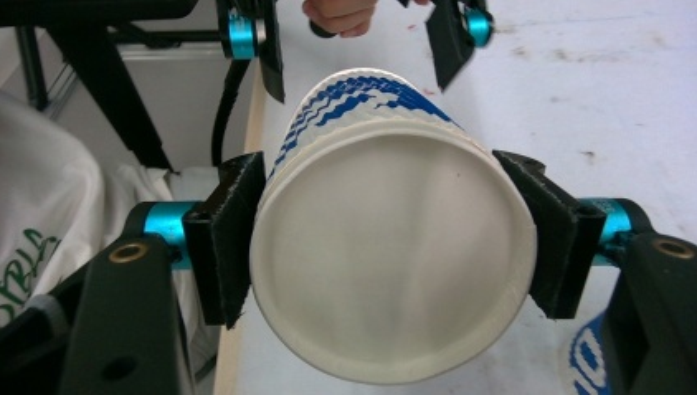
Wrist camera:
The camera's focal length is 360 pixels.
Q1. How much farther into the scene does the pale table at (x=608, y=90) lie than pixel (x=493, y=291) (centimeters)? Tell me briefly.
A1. Estimated 22.7 cm.

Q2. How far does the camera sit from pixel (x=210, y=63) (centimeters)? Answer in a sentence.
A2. The depth is 131.3 cm.

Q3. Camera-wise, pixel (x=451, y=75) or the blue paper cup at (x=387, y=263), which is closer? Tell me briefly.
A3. The blue paper cup at (x=387, y=263), I think.

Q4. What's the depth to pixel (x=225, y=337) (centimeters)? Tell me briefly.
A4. Roughly 21.5 cm from the viewpoint.

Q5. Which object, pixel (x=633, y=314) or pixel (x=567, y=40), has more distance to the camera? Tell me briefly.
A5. Looks like pixel (x=567, y=40).

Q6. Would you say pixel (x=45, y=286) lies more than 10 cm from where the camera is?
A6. yes

